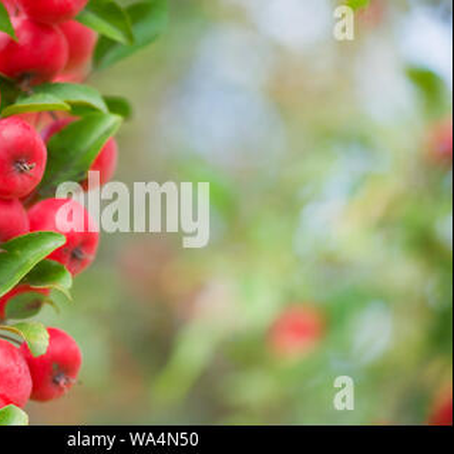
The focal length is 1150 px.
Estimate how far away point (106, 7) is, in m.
0.51
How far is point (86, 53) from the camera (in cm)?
55.3
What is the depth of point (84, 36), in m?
0.55
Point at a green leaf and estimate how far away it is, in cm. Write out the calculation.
Position in the image: (57, 100)
Endpoints: (3, 110), (101, 97)
Apparent span = sqrt((101 - 3)**2 + (110 - 97)**2) = 99 px
True span ~ 4.2 cm
Depth = focal length * true span / apparent span = 1150 * 4.2 / 99 = 48.8 cm
